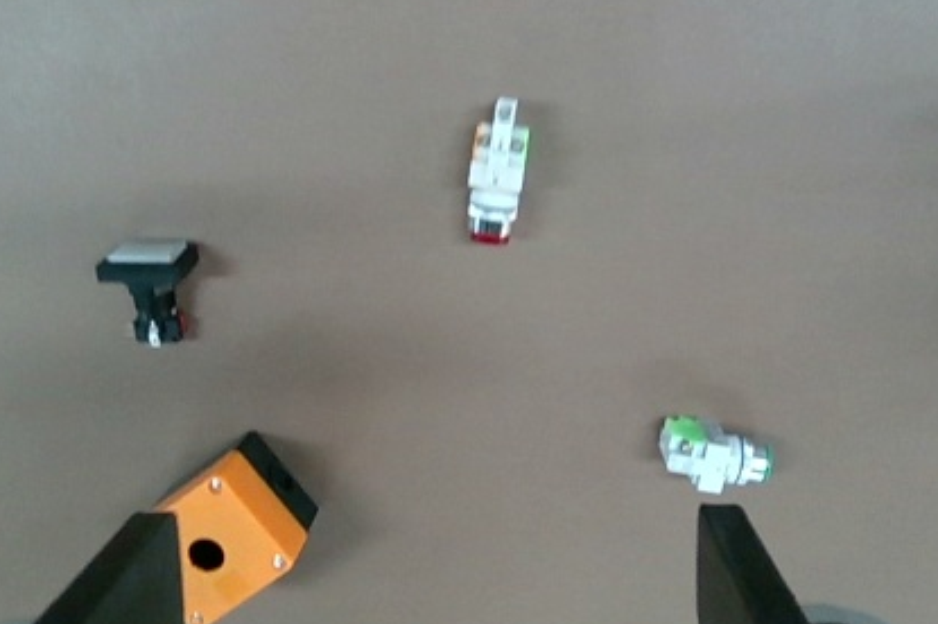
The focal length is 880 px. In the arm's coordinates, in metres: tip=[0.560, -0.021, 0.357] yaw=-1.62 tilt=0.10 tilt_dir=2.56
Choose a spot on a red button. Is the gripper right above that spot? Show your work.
Red button: pixel (496, 170)
Where the gripper would land: (513, 202)
Error right in the picture ≈ -0.009 m
Error up in the picture ≈ 0.019 m
Picture right, in the arm's axes = (cos(yaw), sin(yaw)) = (cos(-1.62), sin(-1.62)) = (-0.049, -0.999)
Picture up, in the arm's axes = (-sin(yaw), cos(yaw)) = (0.999, -0.049)
Move = error right * picture right + error up * picture up = -0.009 * (-0.049, -0.999) + 0.019 * (0.999, -0.049) = (0.019, 0.008) m
New position = tip + move = (0.560, -0.021) + (0.019, 0.008) = (0.579, -0.013) m
Distance to move = sqrt(0.019^2 + 0.008^2) = 0.021 m
Lined up (within 0.02 m)? 0.021 >= 0.02, so no
